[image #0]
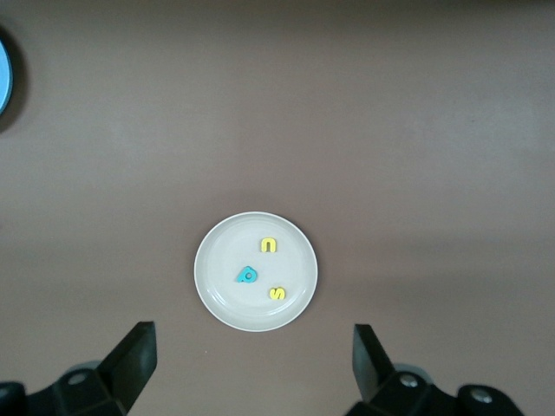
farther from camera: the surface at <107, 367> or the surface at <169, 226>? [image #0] The surface at <169, 226>
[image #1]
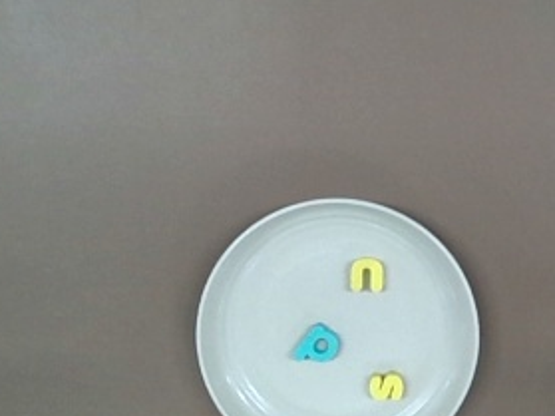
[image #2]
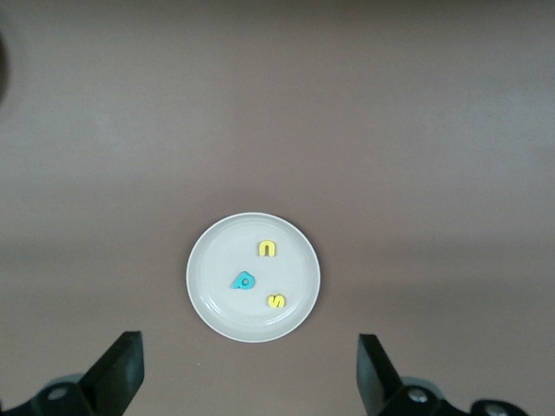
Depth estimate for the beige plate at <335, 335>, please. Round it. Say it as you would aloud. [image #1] Fifty-six centimetres
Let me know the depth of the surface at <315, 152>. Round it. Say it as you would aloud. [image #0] Fifty-four centimetres
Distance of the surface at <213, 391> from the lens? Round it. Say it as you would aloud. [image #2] Fifty-eight centimetres
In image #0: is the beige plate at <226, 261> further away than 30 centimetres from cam Yes
